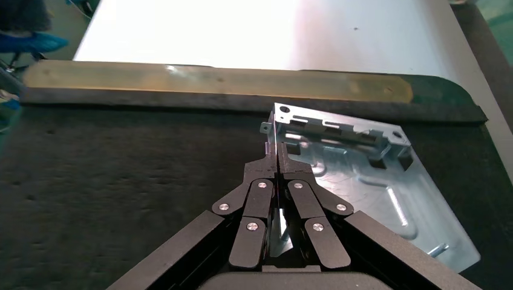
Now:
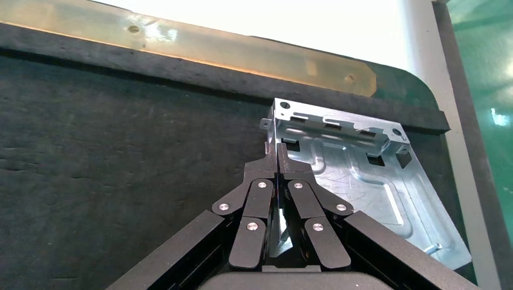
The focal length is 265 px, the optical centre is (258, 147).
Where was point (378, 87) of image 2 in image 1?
[414, 93]
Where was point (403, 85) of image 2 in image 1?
[438, 89]
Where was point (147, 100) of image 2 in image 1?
[237, 127]
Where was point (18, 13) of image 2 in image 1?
[148, 82]
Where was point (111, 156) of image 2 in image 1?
[220, 168]
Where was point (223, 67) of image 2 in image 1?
[286, 97]
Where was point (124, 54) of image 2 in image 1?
[217, 98]
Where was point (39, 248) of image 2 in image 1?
hidden
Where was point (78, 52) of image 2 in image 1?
[187, 101]
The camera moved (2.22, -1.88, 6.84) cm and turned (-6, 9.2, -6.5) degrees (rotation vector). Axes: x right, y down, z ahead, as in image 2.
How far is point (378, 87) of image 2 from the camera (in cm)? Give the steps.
Match in image 1: (414, 93)
Lens distortion: small
Corrected for the turn = (414, 93) rotated by (6, -9.2, 6.5) degrees = (370, 84)
Parallax in x = 370 - 378 = -8 px, too small to triangulate
Depth ≈ 25.8 cm
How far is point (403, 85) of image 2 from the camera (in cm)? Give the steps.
Match in image 1: (438, 89)
Lens distortion: small
Corrected for the turn = (438, 89) rotated by (6, -9.2, 6.5) degrees = (391, 83)
Parallax in x = 391 - 403 = -12 px
Pixels from centre = 391 - 258 = 133 px
Depth = (focal length · move right - pixels from centre · move ahead) / parallax = (265 · 2.22 - 133 · 6.84) / (-12) = (588.3 - 909.72) / (-12) = -321.42 / (-12) = 26.8 cm
